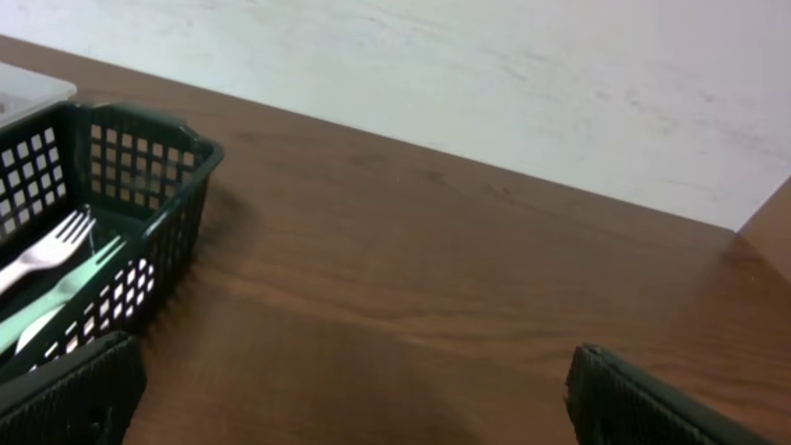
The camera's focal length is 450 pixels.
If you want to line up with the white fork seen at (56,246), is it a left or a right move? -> left
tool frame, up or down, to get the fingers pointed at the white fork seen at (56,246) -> down
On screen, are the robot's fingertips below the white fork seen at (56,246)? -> yes
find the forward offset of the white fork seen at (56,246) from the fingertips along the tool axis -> 204mm
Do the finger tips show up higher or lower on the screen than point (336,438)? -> higher
